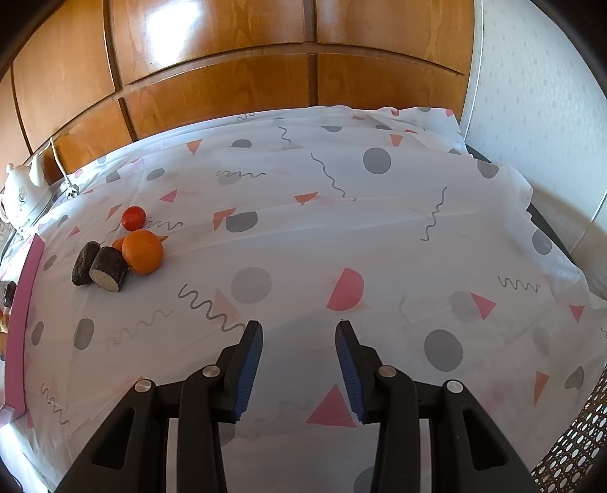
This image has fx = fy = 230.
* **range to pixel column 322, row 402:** 11.2 cm
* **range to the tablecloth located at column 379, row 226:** 19.7 cm
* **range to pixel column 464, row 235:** 18.8 cm
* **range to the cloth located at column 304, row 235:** 19.4 cm
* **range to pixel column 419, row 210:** 20.9 cm
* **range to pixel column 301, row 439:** 9.9 cm
